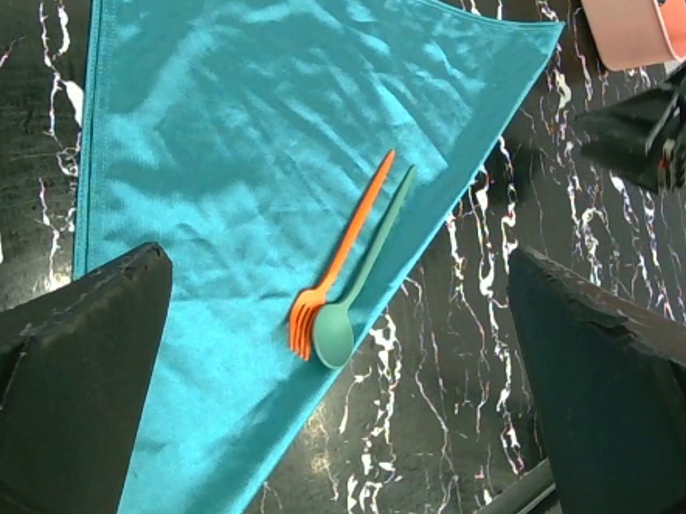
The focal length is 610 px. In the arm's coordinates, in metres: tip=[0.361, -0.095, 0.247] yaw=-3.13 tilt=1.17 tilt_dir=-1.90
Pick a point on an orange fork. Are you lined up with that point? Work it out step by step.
Orange fork: pixel (311, 298)
Spot straight below the gripper: (82, 273)
Error right in the picture ≈ 0.151 m
Error up in the picture ≈ -0.013 m
Picture right, in the arm's axes = (cos(yaw), sin(yaw)) = (cos(-3.13), sin(-3.13)) = (-1.000, -0.012)
Picture up, in the arm's axes = (-sin(yaw), cos(yaw)) = (0.012, -1.000)
Move = error right × picture right + error up × picture up = 0.151 × (-1.000, -0.012) + (-0.013) × (0.012, -1.000) = (-0.151, 0.011) m
New position = tip + move = (0.361, -0.095) + (-0.151, 0.011) = (0.210, -0.084) m
Length of the move = √((-0.151)² + 0.011²) = 0.151 m
Lined up (within 0.02 m)? 0.151 ≥ 0.02, so no
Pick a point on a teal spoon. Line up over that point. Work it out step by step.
Teal spoon: pixel (332, 325)
Spot straight below the gripper: (82, 273)
Error right in the picture ≈ 0.169 m
Error up in the picture ≈ -0.031 m
Picture right, in the arm's axes = (cos(yaw), sin(yaw)) = (cos(-3.13), sin(-3.13)) = (-1.000, -0.012)
Picture up, in the arm's axes = (-sin(yaw), cos(yaw)) = (0.012, -1.000)
Move = error right × picture right + error up × picture up = 0.169 × (-1.000, -0.012) + (-0.031) × (0.012, -1.000) = (-0.169, 0.029) m
New position = tip + move = (0.361, -0.095) + (-0.169, 0.029) = (0.192, -0.066) m
Length of the move = √((-0.169)² + 0.029²) = 0.171 m
Already lined up (within 0.02 m)? 0.171 ≥ 0.02, so no
